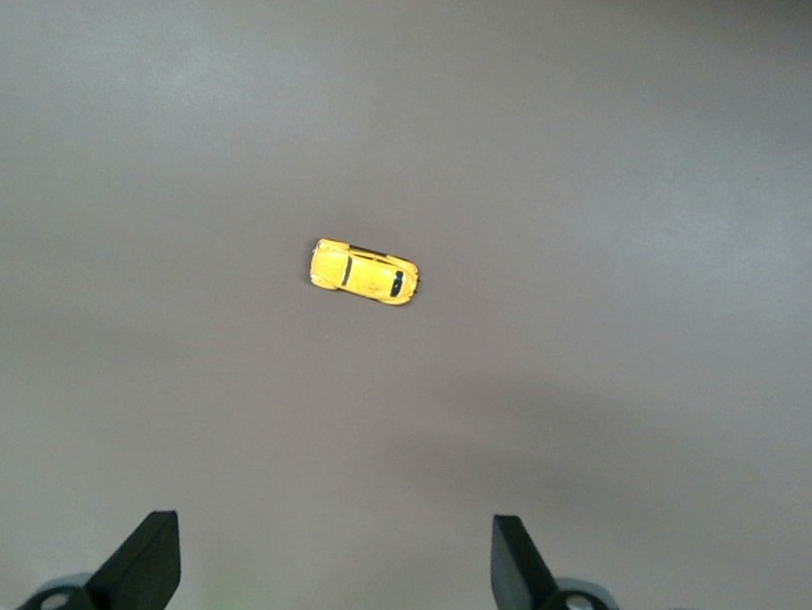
the yellow beetle car depth ... 51.1 cm
the yellow beetle car lateral displacement ... Right by 0.4 cm
the yellow beetle car up/down from approach axis (gripper frame) ... Up by 7.7 cm
